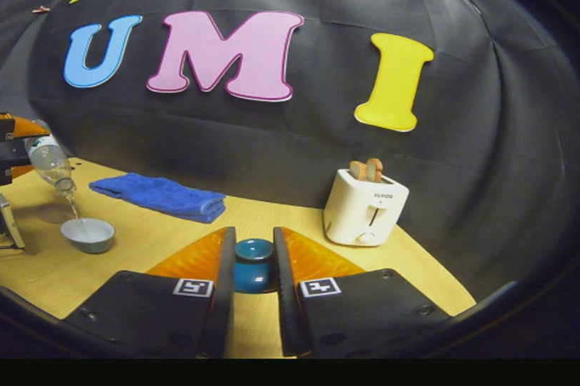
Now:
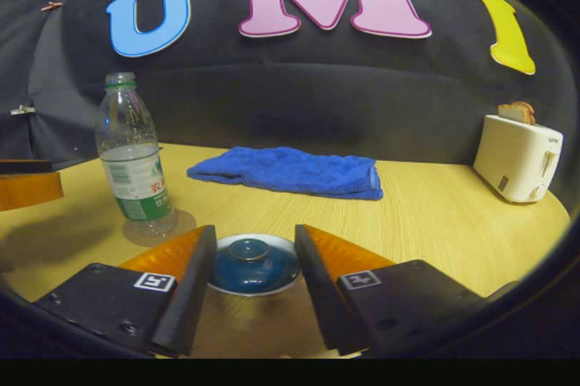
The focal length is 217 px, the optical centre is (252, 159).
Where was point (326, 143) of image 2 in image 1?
[194, 179]
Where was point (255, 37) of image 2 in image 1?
[155, 92]
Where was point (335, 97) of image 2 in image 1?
[202, 144]
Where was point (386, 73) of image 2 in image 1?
[246, 127]
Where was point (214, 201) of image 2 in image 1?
[96, 206]
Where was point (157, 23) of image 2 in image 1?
[98, 61]
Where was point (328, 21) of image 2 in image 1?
[208, 84]
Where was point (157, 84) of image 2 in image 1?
[84, 112]
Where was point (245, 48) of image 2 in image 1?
[148, 98]
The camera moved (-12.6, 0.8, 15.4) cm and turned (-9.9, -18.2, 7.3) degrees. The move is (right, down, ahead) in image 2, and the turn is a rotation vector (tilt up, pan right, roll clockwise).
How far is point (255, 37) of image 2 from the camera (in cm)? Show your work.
Match in image 1: (155, 92)
Lens distortion: too large to triangulate
Estimated depth ≈ 35.9 cm
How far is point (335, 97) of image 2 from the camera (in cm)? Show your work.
Match in image 1: (202, 144)
Lens distortion: too large to triangulate
Estimated depth ≈ 37.6 cm
